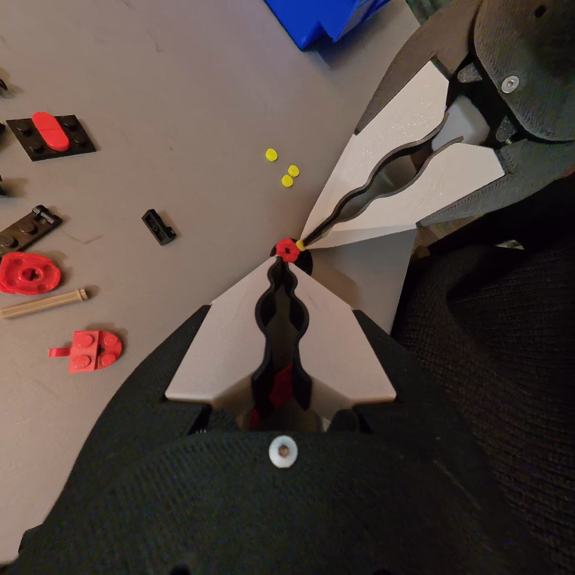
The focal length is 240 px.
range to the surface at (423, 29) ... 0.106 metres.
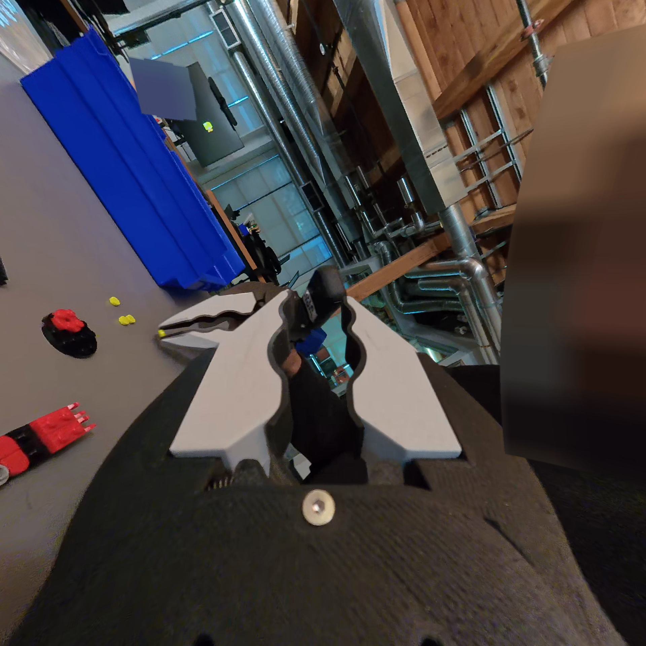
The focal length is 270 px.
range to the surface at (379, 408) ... 0.074 metres.
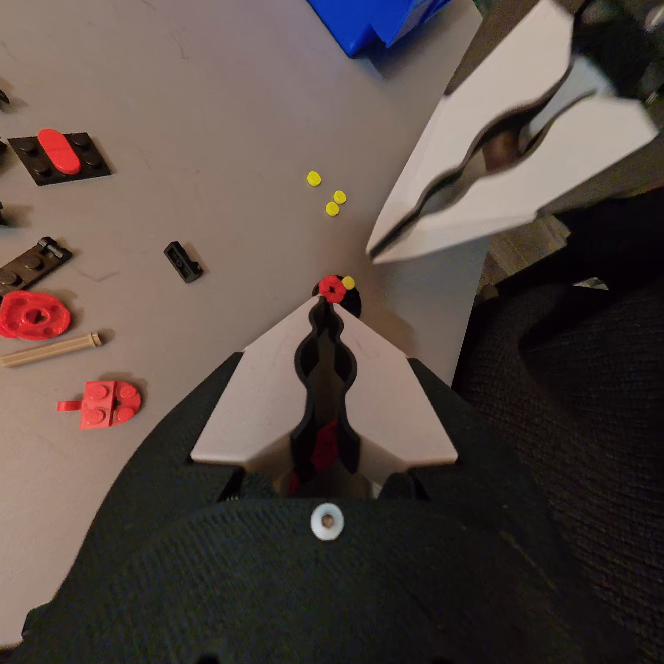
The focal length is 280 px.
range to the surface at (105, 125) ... 0.117 metres.
